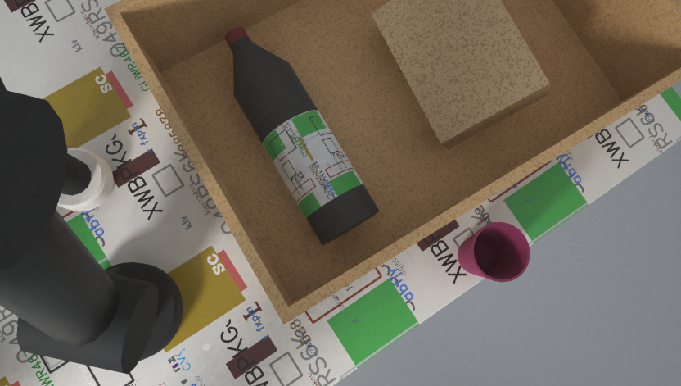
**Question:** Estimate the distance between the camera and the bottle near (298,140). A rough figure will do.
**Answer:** ~26 inches.

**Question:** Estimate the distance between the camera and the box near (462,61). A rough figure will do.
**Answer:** ~26 inches.

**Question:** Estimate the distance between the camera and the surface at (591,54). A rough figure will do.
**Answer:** ~31 inches.

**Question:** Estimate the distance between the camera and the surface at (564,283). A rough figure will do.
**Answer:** ~62 inches.

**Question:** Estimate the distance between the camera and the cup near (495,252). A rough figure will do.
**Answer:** ~28 inches.

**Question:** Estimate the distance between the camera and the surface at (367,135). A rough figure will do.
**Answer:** ~29 inches.

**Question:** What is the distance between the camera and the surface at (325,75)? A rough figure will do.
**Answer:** ~30 inches.

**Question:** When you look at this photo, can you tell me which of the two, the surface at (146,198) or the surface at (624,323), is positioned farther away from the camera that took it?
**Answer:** The surface at (624,323).

